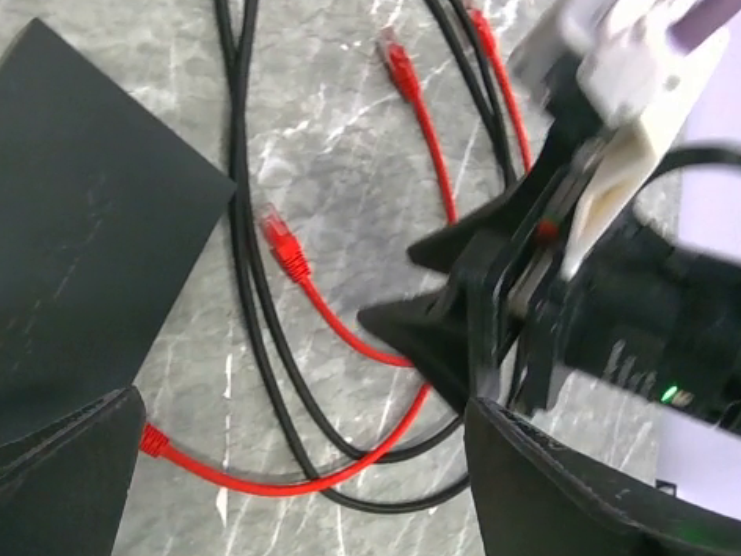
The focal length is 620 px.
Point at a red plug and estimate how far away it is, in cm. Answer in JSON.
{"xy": [394, 57], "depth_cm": 35.2}
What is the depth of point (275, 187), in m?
0.32
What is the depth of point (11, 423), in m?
0.22
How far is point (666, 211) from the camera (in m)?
0.67
